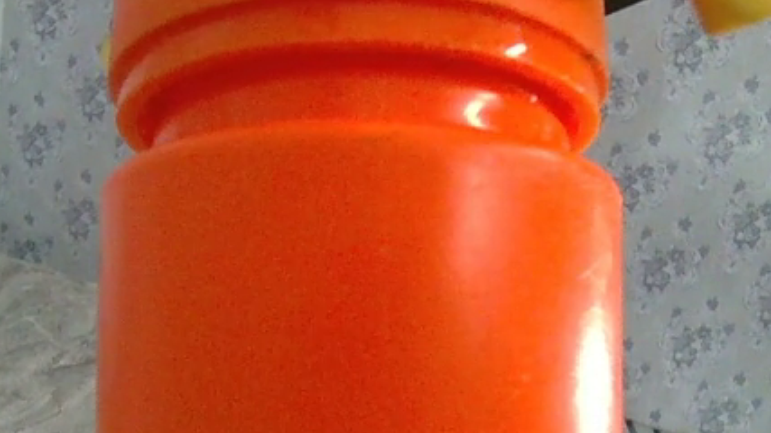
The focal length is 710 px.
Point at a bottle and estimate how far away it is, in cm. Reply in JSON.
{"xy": [349, 419], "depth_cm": 5.1}
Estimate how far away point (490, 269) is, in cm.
5.3
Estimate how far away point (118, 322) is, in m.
0.06
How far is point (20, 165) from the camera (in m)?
0.74
